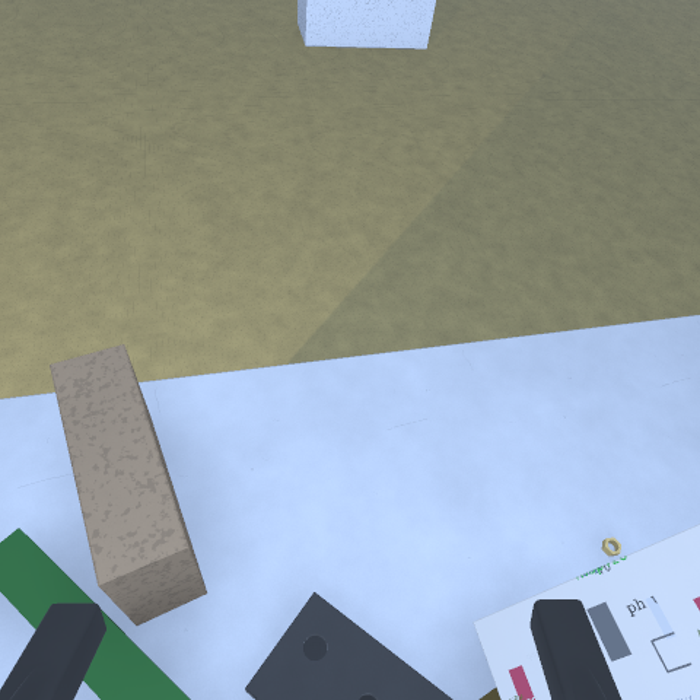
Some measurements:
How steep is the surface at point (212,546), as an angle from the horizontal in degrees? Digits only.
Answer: 0
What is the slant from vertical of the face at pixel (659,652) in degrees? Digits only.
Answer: 46
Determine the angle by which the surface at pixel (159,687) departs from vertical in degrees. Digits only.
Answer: 90
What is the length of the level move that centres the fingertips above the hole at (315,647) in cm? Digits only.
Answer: 2.6
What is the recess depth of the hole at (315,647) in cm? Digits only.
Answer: 0.5
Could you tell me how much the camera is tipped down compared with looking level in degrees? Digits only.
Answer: 52
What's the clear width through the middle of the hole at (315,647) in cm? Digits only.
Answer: 1.2
